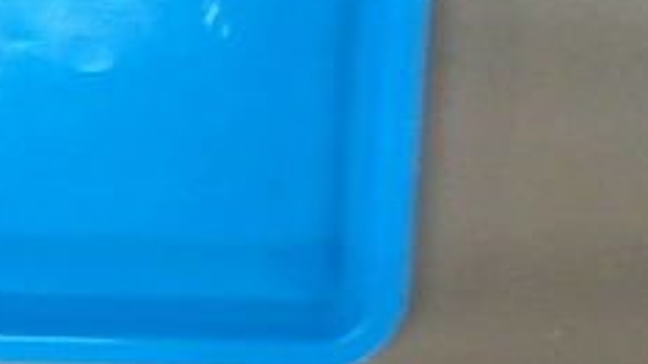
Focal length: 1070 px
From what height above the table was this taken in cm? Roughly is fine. 48 centimeters.
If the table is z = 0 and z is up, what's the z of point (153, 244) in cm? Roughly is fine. 0 centimeters.
